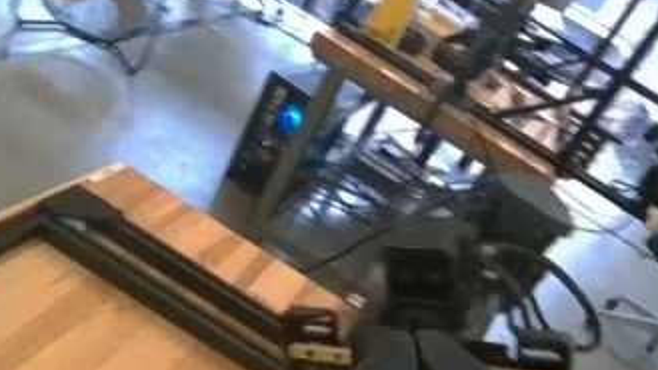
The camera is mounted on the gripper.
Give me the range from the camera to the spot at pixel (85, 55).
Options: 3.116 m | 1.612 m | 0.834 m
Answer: 3.116 m
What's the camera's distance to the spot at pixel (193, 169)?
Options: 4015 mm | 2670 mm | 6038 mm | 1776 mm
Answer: 2670 mm
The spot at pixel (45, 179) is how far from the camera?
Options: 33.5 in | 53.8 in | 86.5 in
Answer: 86.5 in
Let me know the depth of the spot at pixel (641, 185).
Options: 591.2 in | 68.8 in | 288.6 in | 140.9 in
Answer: 68.8 in
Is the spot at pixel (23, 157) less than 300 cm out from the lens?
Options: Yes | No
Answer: Yes
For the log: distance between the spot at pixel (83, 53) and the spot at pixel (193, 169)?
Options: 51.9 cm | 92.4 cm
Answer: 92.4 cm
